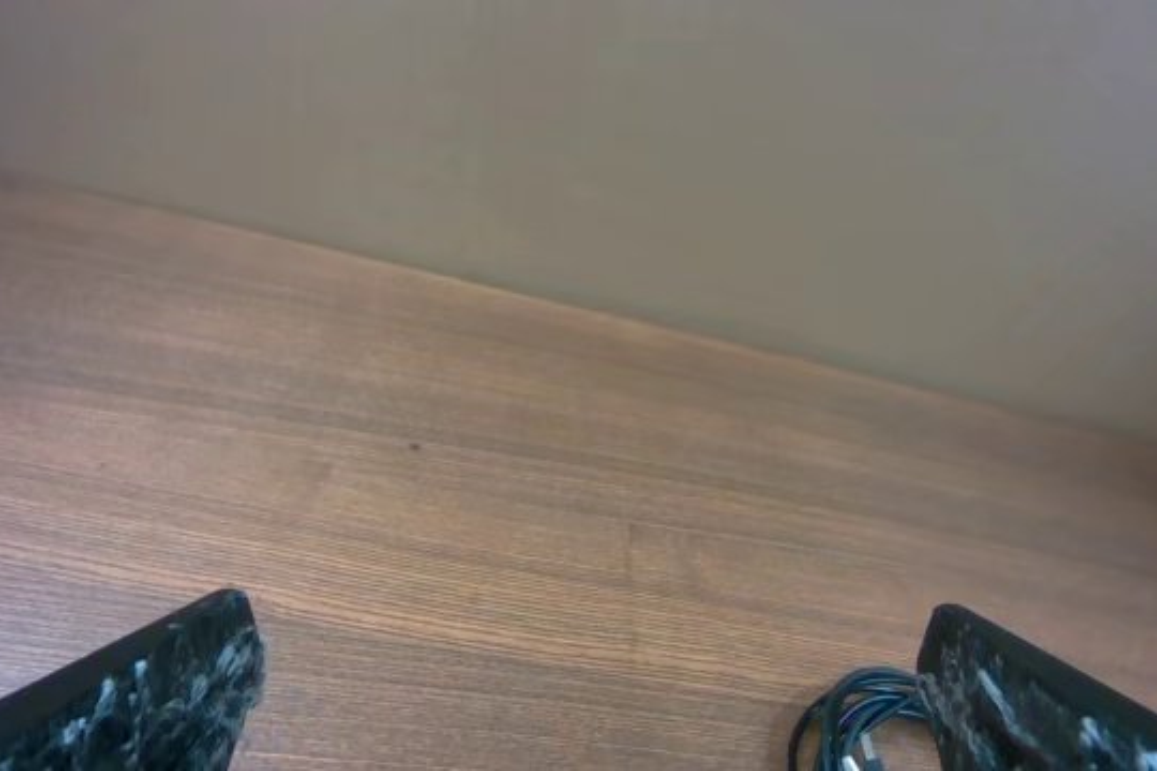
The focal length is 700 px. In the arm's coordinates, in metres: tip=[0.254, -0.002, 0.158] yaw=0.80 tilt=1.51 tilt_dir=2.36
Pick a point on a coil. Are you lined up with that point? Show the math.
Coil: pixel (860, 720)
Spot straight below the gripper: below the picture
Error right in the picture ≈ 0.157 m
Error up in the picture ≈ 0.123 m
Picture right, in the arm's axes = (cos(yaw), sin(yaw)) = (cos(0.80), sin(0.80)) = (0.697, 0.717)
Picture up, in the arm's axes = (-sin(yaw), cos(yaw)) = (-0.717, 0.697)
Move = error right × picture right + error up × picture up = 0.157 × (0.697, 0.717) + 0.123 × (-0.717, 0.697) = (0.021, 0.198) m
Goal = tip + move = (0.254, -0.002) + (0.021, 0.198) = (0.275, 0.196) m
Length of the move = √(0.021² + 0.198²) = 0.199 m
Lined up (within 0.02 m)? 0.199 ≥ 0.02, so no
